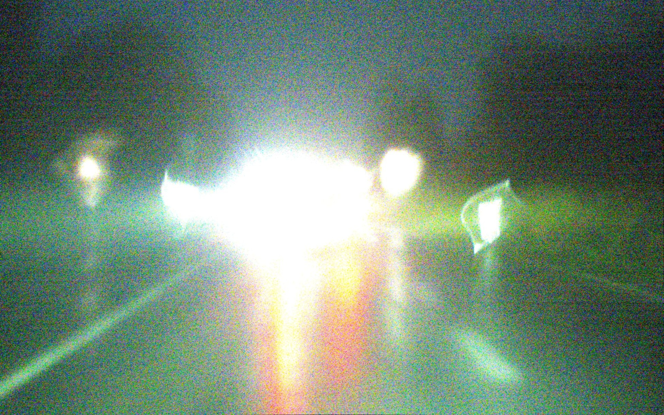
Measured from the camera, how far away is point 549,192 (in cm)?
4479

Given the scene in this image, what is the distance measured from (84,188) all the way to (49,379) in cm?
4572

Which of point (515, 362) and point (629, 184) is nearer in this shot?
point (515, 362)

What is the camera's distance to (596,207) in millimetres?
38432

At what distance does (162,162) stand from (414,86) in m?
12.1

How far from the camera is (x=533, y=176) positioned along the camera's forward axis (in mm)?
45414

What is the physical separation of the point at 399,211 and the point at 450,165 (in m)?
3.14

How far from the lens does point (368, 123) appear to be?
2139 inches

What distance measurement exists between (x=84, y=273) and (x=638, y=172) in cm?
2809

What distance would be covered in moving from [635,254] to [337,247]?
8543mm

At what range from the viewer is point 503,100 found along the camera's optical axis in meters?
48.1

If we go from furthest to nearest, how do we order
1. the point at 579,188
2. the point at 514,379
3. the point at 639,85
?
the point at 579,188
the point at 639,85
the point at 514,379

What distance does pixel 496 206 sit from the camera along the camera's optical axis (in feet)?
114

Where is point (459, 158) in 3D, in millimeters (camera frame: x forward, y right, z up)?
(54466, 5947, 2053)

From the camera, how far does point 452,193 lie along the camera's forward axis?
5425 cm

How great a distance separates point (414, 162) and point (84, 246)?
15.6 meters

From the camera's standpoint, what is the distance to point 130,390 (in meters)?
8.66

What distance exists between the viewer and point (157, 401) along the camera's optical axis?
8175 millimetres

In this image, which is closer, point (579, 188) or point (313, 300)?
point (313, 300)

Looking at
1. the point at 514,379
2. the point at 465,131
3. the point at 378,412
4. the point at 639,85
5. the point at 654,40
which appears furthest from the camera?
the point at 465,131

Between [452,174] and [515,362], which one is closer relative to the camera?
[515,362]

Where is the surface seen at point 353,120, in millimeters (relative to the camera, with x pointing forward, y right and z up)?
(54327, 1110, 3753)

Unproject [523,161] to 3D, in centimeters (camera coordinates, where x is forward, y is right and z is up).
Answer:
(4572, 747, 160)
